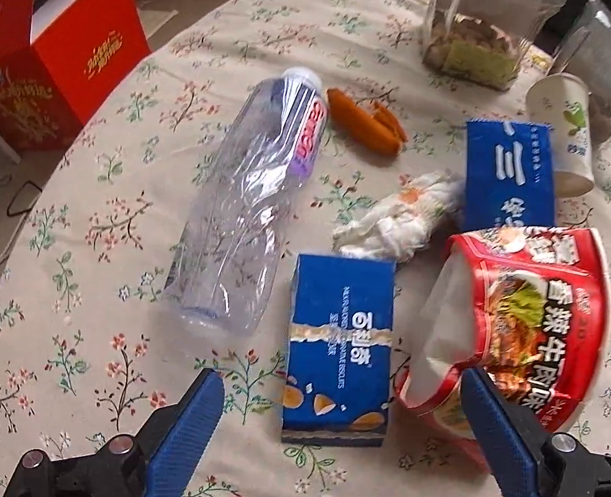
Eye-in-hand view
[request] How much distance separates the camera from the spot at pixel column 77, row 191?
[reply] I'd say 232 mm.
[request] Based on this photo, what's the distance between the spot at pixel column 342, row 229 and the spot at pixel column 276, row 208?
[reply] Somewhere around 41 mm.
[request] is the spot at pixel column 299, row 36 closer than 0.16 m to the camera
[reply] nope
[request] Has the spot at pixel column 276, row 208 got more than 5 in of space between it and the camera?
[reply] yep
